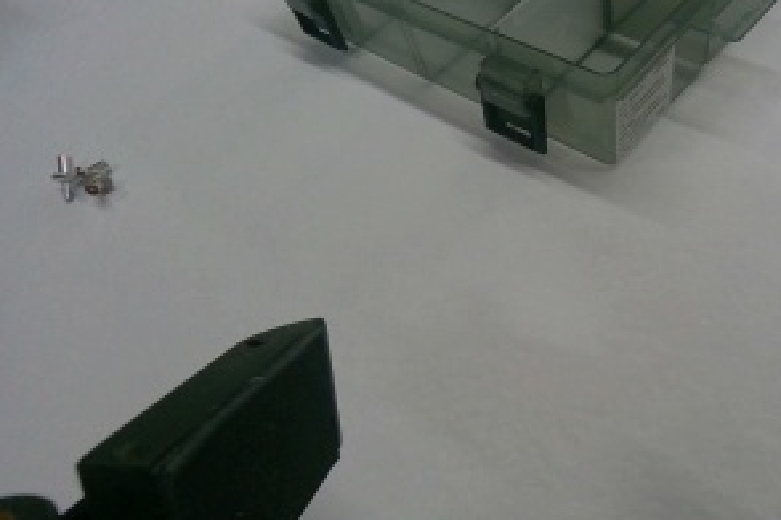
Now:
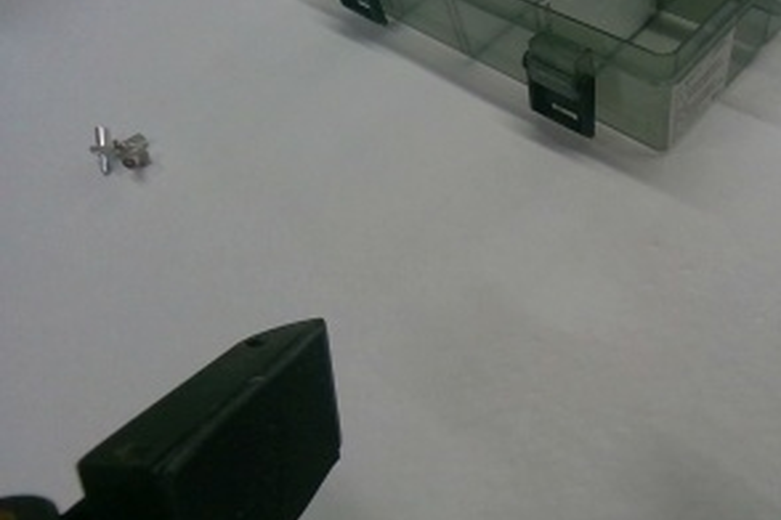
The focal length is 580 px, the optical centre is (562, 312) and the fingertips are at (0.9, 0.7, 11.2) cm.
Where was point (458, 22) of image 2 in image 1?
[415, 47]
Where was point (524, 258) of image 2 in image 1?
[483, 271]
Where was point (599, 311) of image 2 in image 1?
[555, 319]
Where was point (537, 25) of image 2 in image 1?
[488, 48]
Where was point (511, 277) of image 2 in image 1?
[471, 289]
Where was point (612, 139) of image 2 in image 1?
[564, 154]
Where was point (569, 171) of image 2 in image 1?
[525, 186]
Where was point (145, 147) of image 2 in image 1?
[108, 174]
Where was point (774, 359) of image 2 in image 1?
[722, 358]
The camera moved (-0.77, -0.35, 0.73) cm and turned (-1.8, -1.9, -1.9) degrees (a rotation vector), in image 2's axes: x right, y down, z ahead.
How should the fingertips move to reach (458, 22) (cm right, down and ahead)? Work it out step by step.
Same point in image 1: (415, 47)
Lens distortion: small
Without the rotation = (415, 47) rotated by (1.8, 1.9, 1.9) degrees = (442, 22)
Disparity in x = 442 − 458 = -16 px
Pixels from centre = 442 − 562 = -120 px
Depth = (focal length × move right − pixels from centre × move ahead) ÷ disparity = (580 × (-0.77) − (-120) × 0.73) ÷ (-16) = (-446.6 − (-87.6)) ÷ (-16) = -359 ÷ (-16) = 22.4 cm
Right of the camera = (x − centre x) × depth ÷ focal length = (458 − 562) × 22.4 ÷ 580 = -4.0 cm
Down from the camera = (y − centre y) × depth ÷ focal length = (22 − 312) × 22.4 ÷ 580 = -11.2 cm
From the fingertips = (right, down, depth) − fingertips = (-4.0, -11.2, 22.4) − (0.9, 0.7, 11.2) = (-4.9, -11.9, 11.2) cm
Between the fingers? no
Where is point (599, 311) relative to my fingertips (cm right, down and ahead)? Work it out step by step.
Same point in image 1: (555, 319)
Lens distortion: small
Without the rotation = (555, 319) rotated by (1.8, 1.9, 1.9) degrees = (574, 301)
Disparity in x = 574 − 599 = -25 px
Pixels from centre = 574 − 562 = 12 px
Depth = (focal length × move right − pixels from centre × move ahead) ÷ disparity = (580 × (-0.77) − 12 × 0.73) ÷ (-25) = (-446.6 − 8.76) ÷ (-25) = -455.36 ÷ (-25) = 18.2 cm
Right of the camera = (x − centre x) × depth ÷ focal length = (599 − 562) × 18.2 ÷ 580 = 1.2 cm
Down from the camera = (y − centre y) × depth ÷ focal length = (311 − 312) × 18.2 ÷ 580 = 0.0 cm
From the fingertips = (right, down, depth) − fingertips = (1.2, 0.0, 18.2) − (0.9, 0.7, 11.2) = (0.3, -0.7, 7.0) cm
Between the fingers? no
